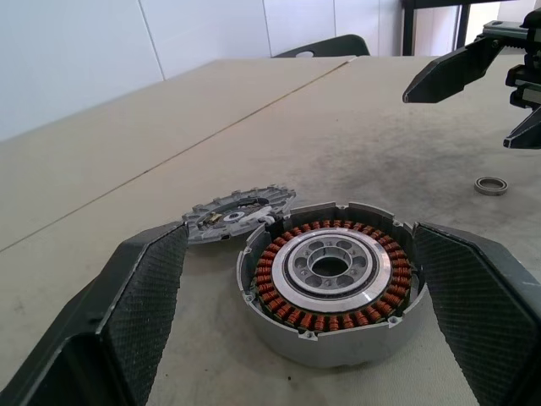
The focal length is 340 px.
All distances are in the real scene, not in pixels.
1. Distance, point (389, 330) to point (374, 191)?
14.2 cm.
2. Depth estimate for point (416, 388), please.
13.1 cm.
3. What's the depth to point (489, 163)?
26.1 cm.
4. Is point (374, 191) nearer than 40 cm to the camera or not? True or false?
True.
